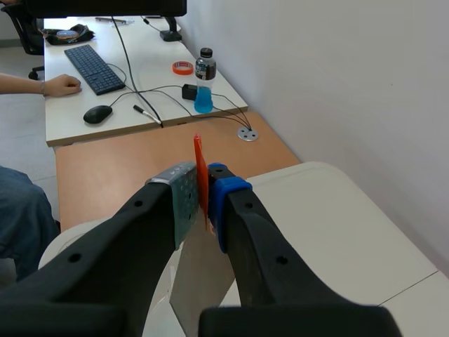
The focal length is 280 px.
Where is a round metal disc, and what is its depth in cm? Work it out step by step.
Position in the image: (247, 133)
Edge pixels: (237, 131), (257, 137)
Size in pixels = √((257 − 237)² + (137 − 131)²) = 21 px
Real size ≈ 7.3 cm
Distance from the camera = focal length × real size / size in pixels = 280 × 7.3 / 21 = 97.3 cm
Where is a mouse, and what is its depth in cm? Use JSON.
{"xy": [97, 113], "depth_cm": 89.8}
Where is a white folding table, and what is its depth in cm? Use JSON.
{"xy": [330, 225], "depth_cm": 46.6}
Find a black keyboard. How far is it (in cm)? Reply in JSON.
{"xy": [93, 69], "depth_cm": 110.7}
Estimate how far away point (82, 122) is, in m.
0.893
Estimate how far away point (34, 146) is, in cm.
179.6
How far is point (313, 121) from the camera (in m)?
0.796
